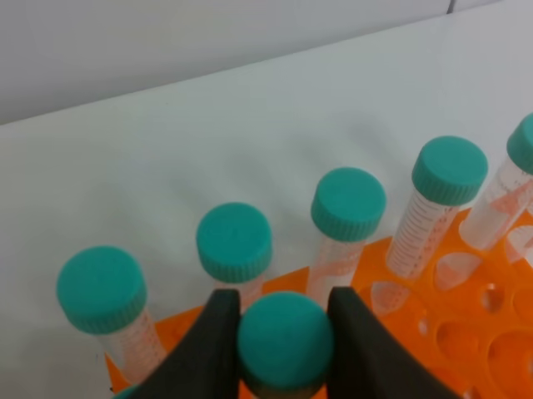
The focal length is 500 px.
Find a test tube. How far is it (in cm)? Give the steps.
Location: (284, 337)
Edge pixels: (237, 345), (333, 345)
Size in pixels = 333 - 237 = 96 px
True size: about 2.0 cm
Distance from the camera = focal length * true size / size in pixels = 500 * 2.0 / 96 = 10.4 cm
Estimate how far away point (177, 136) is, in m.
0.30
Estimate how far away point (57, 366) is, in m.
0.22
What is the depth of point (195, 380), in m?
0.08
